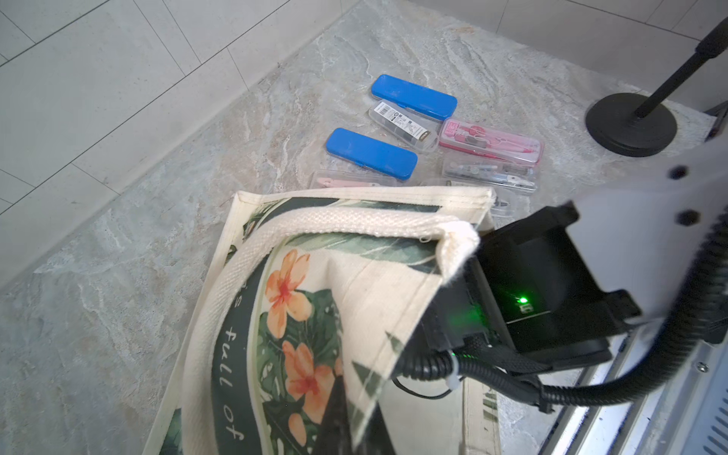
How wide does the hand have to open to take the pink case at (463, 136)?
4.9 centimeters
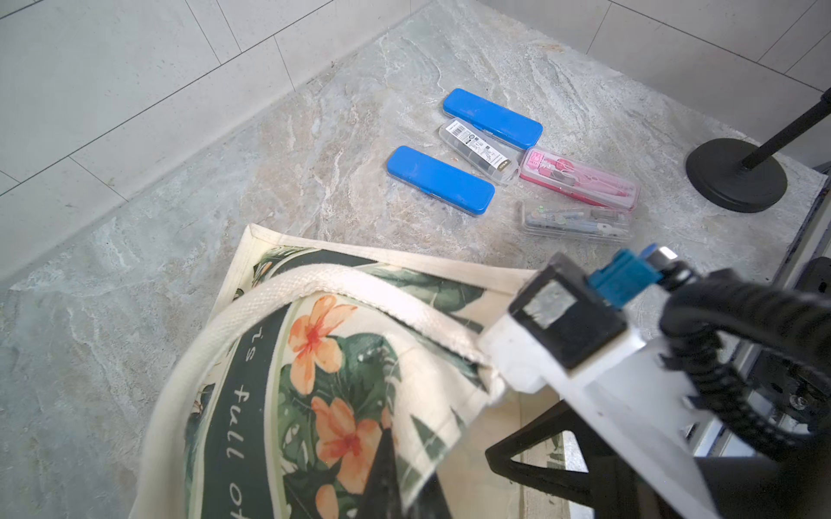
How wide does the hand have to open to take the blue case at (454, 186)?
5.2 centimeters
